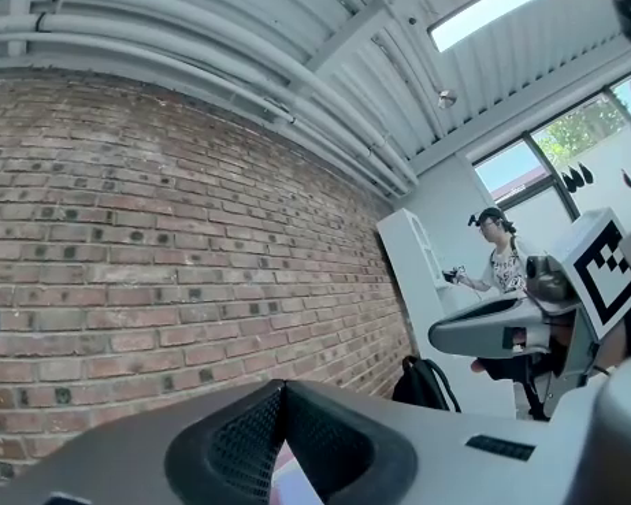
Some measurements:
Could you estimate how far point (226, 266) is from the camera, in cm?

roughly 65.4 cm

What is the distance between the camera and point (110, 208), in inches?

roughly 17.1 in

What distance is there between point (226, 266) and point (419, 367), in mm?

roughly 968 mm

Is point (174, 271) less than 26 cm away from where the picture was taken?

no

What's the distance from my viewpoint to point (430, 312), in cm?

roughly 139.1 cm

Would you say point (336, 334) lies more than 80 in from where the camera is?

no

